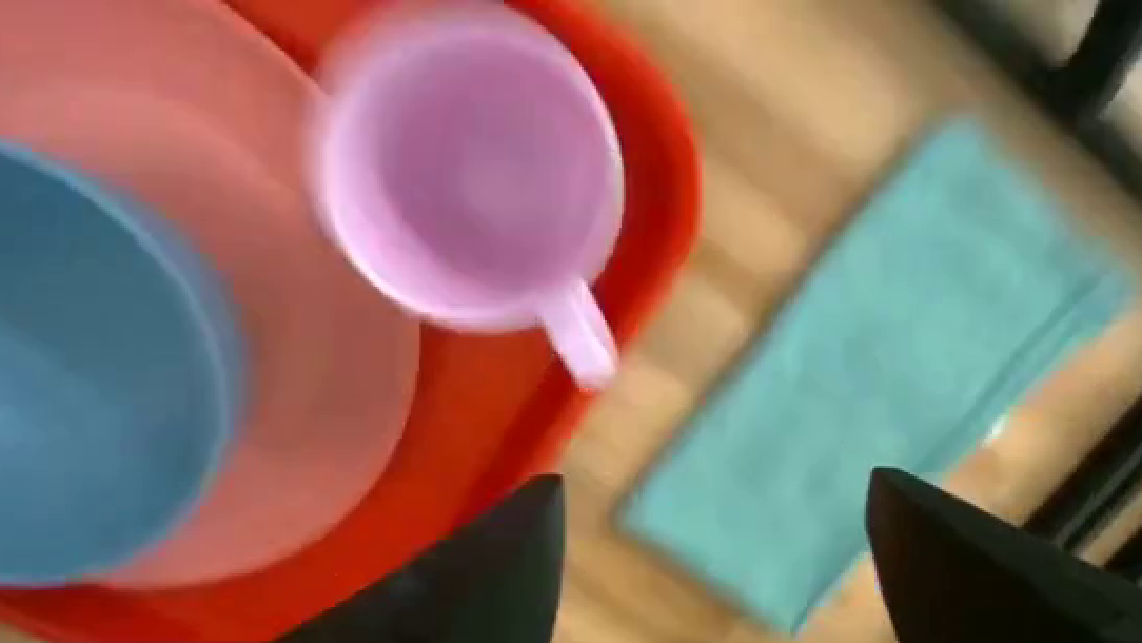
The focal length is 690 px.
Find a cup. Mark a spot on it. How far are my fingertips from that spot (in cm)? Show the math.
Where the fingertips would meet: pixel (718, 498), depth ≈ 10.9 cm
Cup: pixel (466, 157), depth ≈ 21.1 cm
Forward = object depth - fingertip depth = 21.1 - 10.9 = 10.2 cm
Right of the fingertips ≈ -6.7 cm
Down from the fingertips ≈ -8.7 cm
Straight-line distance = √(forward² + right² + down²) = √(10.2² + (-6.7)² + (-8.7)²) = 15.0 cm
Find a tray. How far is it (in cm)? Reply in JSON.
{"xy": [500, 403], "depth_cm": 30.9}
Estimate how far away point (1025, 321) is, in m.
0.32
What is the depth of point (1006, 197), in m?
0.30
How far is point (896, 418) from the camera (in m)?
0.32
